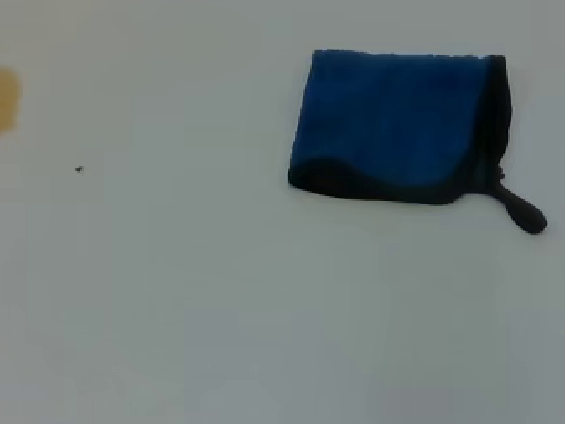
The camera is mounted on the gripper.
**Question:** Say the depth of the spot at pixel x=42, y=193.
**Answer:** 0.592 m

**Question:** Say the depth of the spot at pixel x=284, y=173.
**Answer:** 0.601 m

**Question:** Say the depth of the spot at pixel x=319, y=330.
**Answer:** 0.538 m

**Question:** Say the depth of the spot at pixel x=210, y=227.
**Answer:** 0.578 m

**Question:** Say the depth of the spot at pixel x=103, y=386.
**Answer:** 0.518 m

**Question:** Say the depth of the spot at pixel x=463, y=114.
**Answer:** 0.615 m

